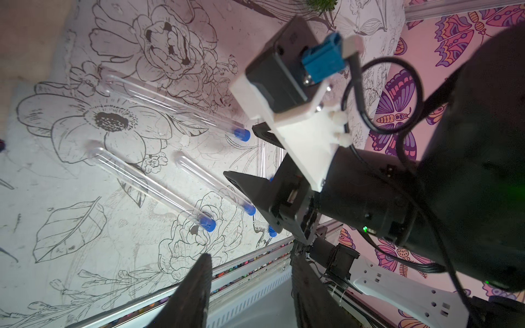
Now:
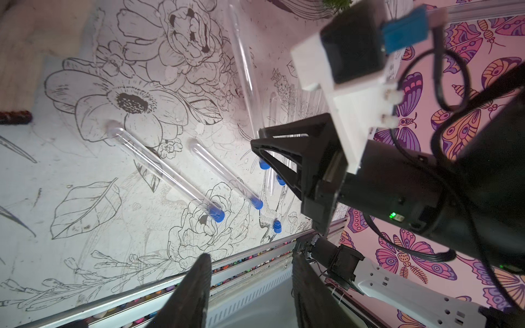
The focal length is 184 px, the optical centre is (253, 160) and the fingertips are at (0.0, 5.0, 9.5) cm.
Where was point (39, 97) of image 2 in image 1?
[12, 124]
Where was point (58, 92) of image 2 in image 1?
[32, 117]
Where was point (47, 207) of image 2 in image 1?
[28, 232]
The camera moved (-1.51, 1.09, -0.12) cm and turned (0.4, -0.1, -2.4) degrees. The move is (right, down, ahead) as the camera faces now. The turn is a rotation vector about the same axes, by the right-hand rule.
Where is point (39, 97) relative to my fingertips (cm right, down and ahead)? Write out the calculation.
Same point in image 1: (12, 124)
Lens distortion: small
Without the rotation = (12, 124) rotated by (-0.4, 0.1, 2.4) degrees = (15, 115)
Disparity in x = 15 - 39 = -24 px
Pixels from centre = 15 - 253 = -238 px
Depth = (focal length · move right - pixels from centre · move ahead) / disparity = (184 · (-1.51) - (-238) · (-0.12)) / (-24) = (-277.84 - 28.56) / (-24) = -306.4 / (-24) = 12.8 cm
Right of the camera ≈ -15.0 cm
Down from the camera ≈ -4.1 cm
From the fingertips = (right, down, depth) - fingertips = (-15.0, -4.1, 12.8) - (0.0, 5.0, 9.5) = (-15.0, -9.1, 3.3) cm
Would the fingertips close on that exact spot? no
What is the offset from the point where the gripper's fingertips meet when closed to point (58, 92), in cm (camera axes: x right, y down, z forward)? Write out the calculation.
Same point in image 1: (32, 117)
Lens distortion: small
Without the rotation = (32, 117) rotated by (-0.4, 0.1, 2.4) degrees = (35, 109)
Disparity in x = 35 - 58 = -23 px
Pixels from centre = 35 - 253 = -218 px
Depth = (focal length · move right - pixels from centre · move ahead) / disparity = (184 · (-1.51) - (-218) · (-0.12)) / (-23) = (-277.84 - 26.16) / (-23) = -304 / (-23) = 13.2 cm
Right of the camera ≈ -14.0 cm
Down from the camera ≈ -4.6 cm
From the fingertips = (right, down, depth) - fingertips = (-14.0, -4.6, 13.2) - (0.0, 5.0, 9.5) = (-14.0, -9.6, 3.7) cm
Would the fingertips close on that exact spot? no
